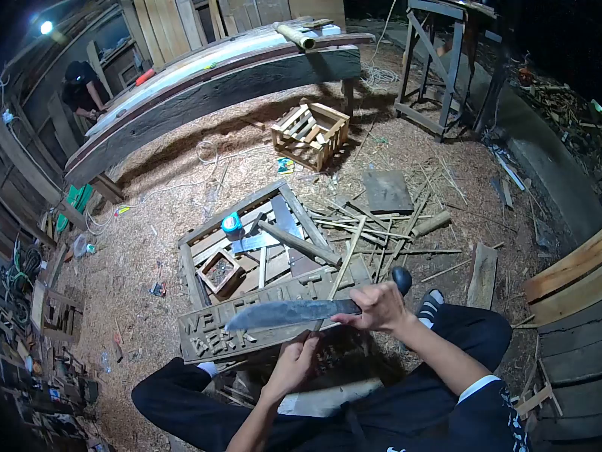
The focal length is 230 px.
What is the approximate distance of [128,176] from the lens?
1402mm

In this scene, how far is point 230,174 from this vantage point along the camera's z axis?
1266mm

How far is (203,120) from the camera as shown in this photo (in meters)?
1.407

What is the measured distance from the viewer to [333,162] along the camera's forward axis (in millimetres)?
1214

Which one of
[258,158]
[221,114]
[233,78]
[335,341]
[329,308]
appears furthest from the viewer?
[221,114]

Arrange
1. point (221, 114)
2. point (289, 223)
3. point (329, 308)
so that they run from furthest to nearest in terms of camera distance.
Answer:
point (221, 114)
point (289, 223)
point (329, 308)

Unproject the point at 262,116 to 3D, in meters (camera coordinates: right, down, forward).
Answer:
(-0.253, -0.690, 1.345)

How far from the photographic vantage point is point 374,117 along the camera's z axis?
53.96 inches

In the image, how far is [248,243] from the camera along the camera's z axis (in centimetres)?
60.8

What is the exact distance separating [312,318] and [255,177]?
39.62 inches

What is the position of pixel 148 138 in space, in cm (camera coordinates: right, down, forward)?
(-84.5, -48.1, 101.1)

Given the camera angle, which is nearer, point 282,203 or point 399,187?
point 282,203

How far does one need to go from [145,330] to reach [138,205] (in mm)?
882

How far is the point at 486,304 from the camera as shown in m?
0.691

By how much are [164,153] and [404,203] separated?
1.554m

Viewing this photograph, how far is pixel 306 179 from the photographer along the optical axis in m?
1.173

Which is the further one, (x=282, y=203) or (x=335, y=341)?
(x=335, y=341)

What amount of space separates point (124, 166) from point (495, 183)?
267.2 centimetres

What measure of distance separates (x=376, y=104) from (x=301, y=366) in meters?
1.638

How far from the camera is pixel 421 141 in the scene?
47.42 inches

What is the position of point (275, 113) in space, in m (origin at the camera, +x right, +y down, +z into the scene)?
(-0.169, -0.719, 1.356)

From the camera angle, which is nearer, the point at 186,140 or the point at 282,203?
the point at 282,203

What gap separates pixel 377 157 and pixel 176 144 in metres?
1.322
